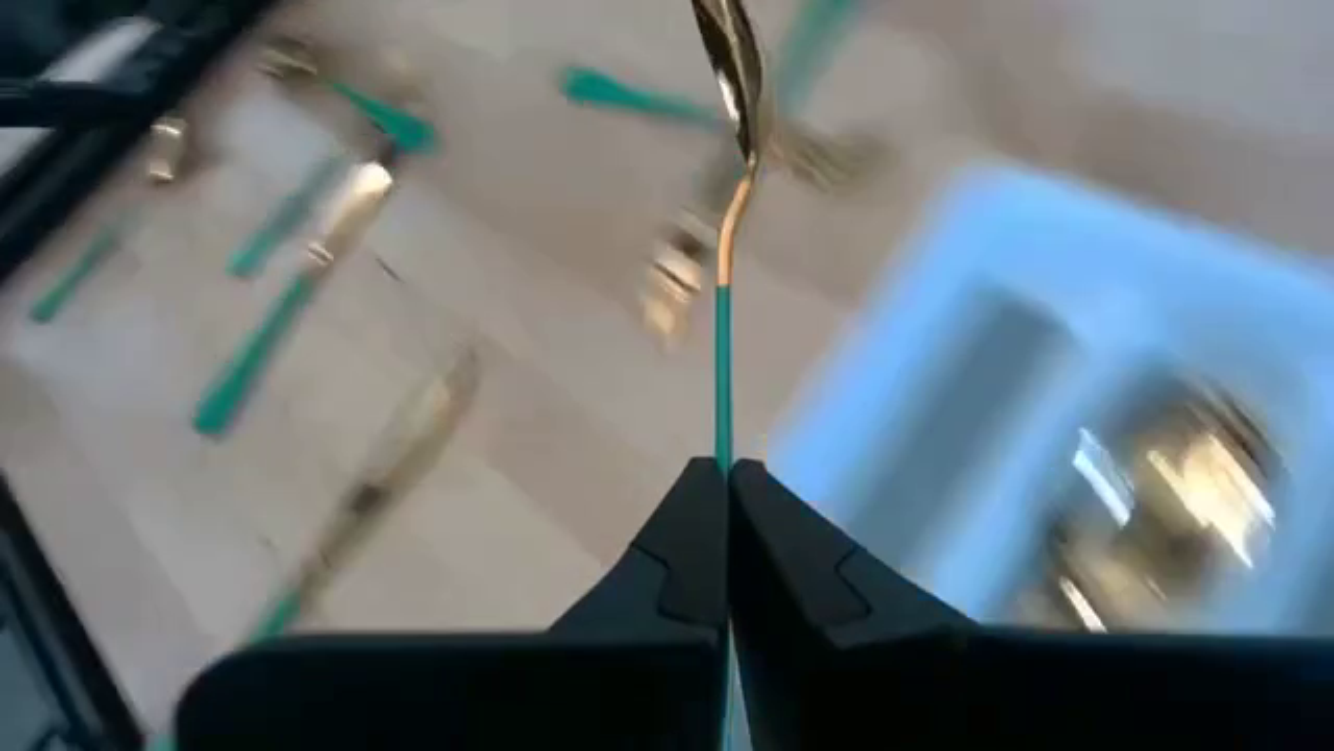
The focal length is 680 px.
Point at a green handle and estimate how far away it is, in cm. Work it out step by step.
Location: (224, 397)
Edge pixels: (201, 433), (307, 273)
Span in pixels = sqrt((307 - 201)^2 + (433 - 273)^2) = 192 px
Physical span: about 10.4 cm
Depth = focal length * physical span / span in pixels = 680 * 10.4 / 192 = 36.8 cm
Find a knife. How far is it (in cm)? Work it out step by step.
Location: (367, 184)
Edge pixels: (205, 433), (394, 146)
Span in pixels = sqrt((394 - 205)^2 + (433 - 146)^2) = 344 px
Physical span: about 19.6 cm
Depth = focal length * physical span / span in pixels = 680 * 19.6 / 344 = 38.7 cm
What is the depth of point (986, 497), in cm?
23.5
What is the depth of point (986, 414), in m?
0.246
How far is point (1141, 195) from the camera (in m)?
0.261
